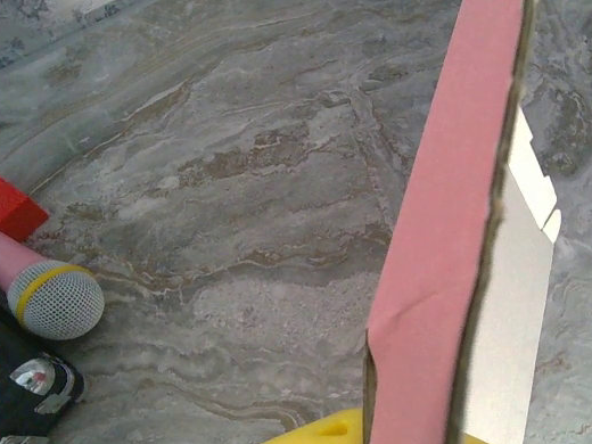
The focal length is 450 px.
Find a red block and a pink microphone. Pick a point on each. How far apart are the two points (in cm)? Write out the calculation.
Red block: pixel (18, 215), depth: about 32.8 cm
Pink microphone: pixel (54, 295), depth: about 28.2 cm
Gap across the image: about 8.1 cm
Depth gap = 32.8 - 28.2 = 4.6 cm
Distance = sqrt(gap across the image^2 + depth gap^2) = sqrt(8.1^2 + 4.6^2) = 9.3 cm
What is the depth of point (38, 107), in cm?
39.4
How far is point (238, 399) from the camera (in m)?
0.31
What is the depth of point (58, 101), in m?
0.40
